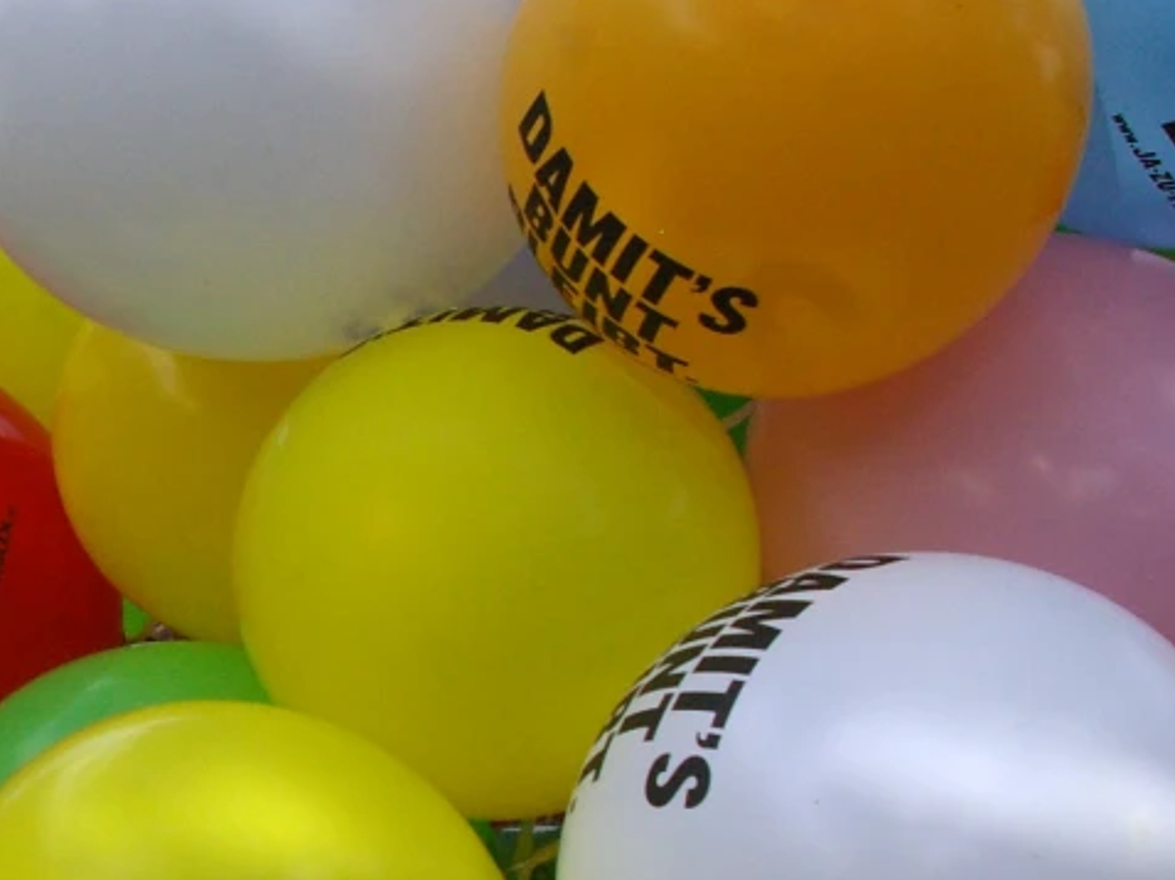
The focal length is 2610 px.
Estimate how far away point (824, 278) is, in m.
1.030
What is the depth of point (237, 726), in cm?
103.8
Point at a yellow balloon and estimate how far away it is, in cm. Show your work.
Pixel: (487, 546)
Edges: (256, 664), (719, 428)
Apparent size = sqrt((719 - 256)**2 + (664 - 428)**2) = 520 px
Real size ~ 21.7 cm
Depth = focal length * real size / apparent size = 2610 * 21.7 / 520 = 108.9 cm
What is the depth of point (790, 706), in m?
0.973
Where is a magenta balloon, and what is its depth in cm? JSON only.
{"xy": [1112, 473], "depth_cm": 112.6}
